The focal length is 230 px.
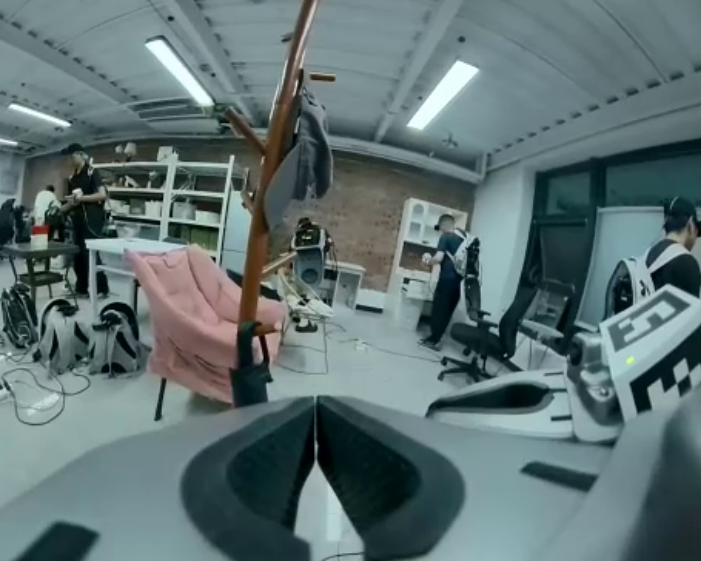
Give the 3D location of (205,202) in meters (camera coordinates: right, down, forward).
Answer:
(-2.148, -1.204, 2.988)

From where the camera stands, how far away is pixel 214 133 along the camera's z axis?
9.622 ft

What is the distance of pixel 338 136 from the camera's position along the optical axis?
2976 mm

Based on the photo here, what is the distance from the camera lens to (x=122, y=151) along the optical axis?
93.10 inches

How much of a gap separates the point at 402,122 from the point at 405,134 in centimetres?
32.3

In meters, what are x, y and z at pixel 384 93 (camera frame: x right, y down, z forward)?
(0.447, -2.112, 2.251)

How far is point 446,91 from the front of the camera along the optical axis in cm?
162.8

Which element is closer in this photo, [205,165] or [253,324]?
[253,324]

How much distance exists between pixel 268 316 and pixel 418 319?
8.013 ft

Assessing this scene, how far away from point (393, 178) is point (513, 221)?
1.819 metres

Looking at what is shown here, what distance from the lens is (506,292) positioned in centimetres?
276.7

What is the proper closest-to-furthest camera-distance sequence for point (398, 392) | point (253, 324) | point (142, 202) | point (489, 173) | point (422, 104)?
point (253, 324) → point (398, 392) → point (422, 104) → point (142, 202) → point (489, 173)

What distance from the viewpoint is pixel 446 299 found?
258.1 cm

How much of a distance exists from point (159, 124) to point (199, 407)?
403.1 centimetres

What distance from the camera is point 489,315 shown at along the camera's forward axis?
2114 millimetres

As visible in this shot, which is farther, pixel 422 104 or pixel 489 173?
pixel 489 173

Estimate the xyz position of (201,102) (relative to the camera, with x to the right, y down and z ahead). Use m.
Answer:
(-1.609, -2.059, 1.918)

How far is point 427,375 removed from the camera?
6.551 feet

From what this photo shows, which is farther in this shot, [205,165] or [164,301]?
[205,165]

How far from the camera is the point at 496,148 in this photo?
293.6cm

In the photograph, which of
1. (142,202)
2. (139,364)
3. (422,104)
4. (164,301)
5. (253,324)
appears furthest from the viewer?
(142,202)

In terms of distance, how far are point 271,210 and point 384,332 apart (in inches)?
108.52

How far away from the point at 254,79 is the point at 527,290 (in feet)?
11.518
